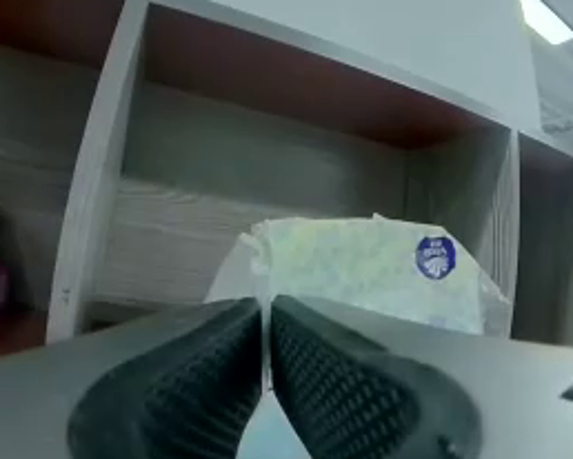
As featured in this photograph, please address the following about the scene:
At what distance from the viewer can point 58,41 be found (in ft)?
0.596

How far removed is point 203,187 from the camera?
0.281 meters

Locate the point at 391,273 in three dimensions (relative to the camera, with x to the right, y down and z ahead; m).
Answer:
(0.047, 0.021, 0.152)

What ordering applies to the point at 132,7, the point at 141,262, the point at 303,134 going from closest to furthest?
the point at 132,7, the point at 141,262, the point at 303,134

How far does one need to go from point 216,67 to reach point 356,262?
0.160m

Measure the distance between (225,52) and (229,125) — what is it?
10.4 centimetres

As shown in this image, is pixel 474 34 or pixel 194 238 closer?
pixel 194 238

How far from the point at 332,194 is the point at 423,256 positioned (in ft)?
0.606

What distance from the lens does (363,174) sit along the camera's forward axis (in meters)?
0.348

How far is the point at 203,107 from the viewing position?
0.273 meters

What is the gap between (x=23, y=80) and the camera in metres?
0.207

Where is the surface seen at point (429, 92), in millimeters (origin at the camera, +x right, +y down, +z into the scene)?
(103, -92, 212)

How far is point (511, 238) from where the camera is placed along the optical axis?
26.2cm

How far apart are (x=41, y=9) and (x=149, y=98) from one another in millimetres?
118

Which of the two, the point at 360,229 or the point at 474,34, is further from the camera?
the point at 474,34

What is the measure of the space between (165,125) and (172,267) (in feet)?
0.393

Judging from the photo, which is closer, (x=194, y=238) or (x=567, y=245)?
(x=194, y=238)

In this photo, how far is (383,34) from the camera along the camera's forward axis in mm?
360

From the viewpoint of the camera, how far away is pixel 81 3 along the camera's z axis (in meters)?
0.134

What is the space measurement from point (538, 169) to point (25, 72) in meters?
0.584

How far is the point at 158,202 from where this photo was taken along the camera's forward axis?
0.878 feet

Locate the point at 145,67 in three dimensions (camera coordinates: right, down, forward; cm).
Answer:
(-10.8, -11.8, 21.9)

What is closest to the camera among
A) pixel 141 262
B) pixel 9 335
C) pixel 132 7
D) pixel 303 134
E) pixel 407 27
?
pixel 132 7
